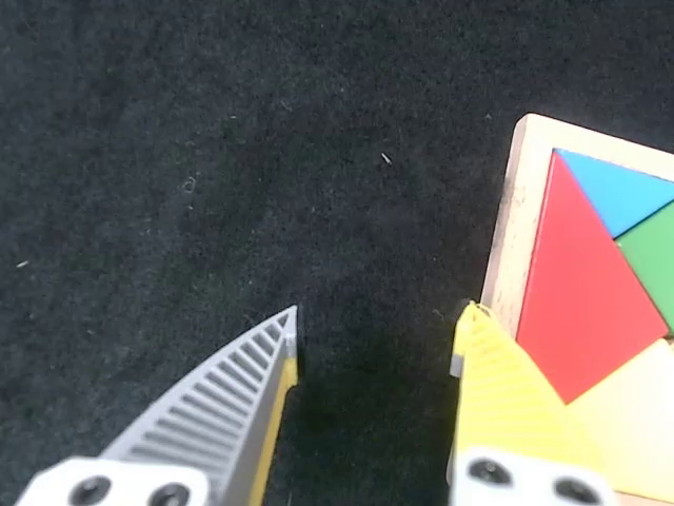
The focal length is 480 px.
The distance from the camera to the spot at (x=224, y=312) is 5.8 inches.
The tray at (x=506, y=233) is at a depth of 6.1 inches.
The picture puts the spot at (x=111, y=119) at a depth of 6.0 inches.
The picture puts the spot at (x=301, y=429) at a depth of 5.7 inches.
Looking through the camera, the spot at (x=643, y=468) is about 5.8 inches away.
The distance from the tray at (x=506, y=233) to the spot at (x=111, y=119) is 5.2 inches.
